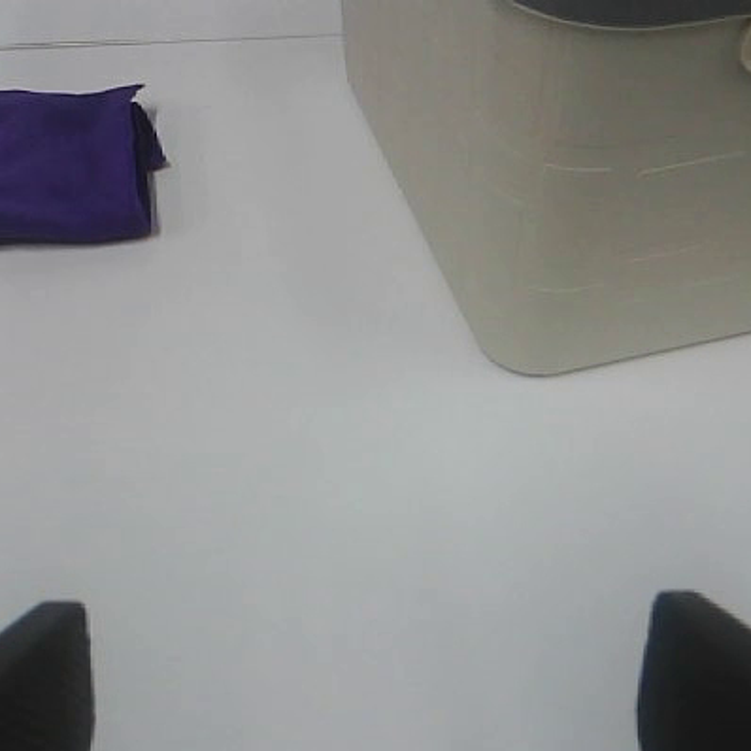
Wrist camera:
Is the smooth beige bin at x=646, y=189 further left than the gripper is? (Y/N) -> N
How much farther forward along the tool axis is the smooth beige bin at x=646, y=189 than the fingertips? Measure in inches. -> Roughly 10.8 inches
